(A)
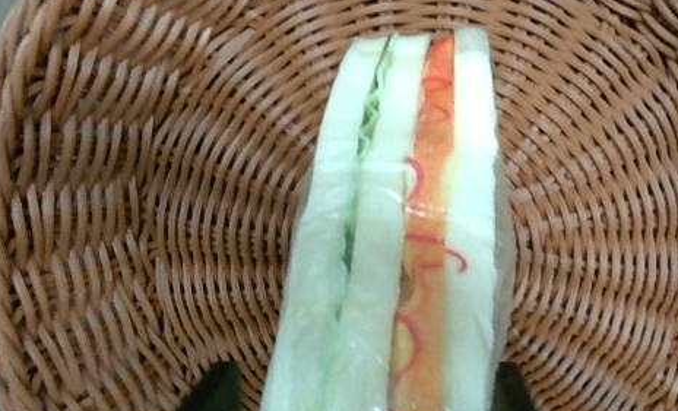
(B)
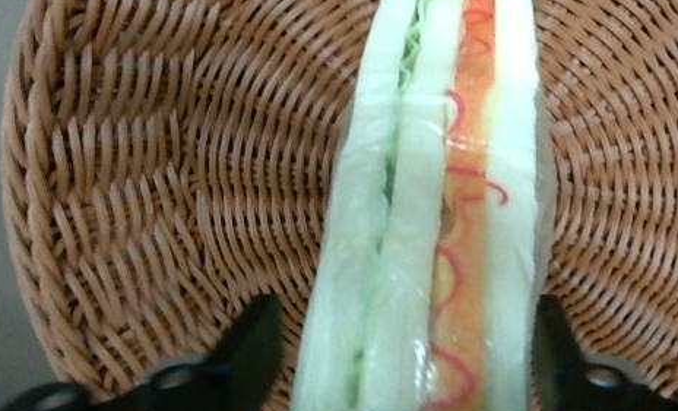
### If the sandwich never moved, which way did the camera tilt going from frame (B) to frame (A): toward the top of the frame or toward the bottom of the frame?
toward the top of the frame

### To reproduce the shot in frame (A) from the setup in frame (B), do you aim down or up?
up

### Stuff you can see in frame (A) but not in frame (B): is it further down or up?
up

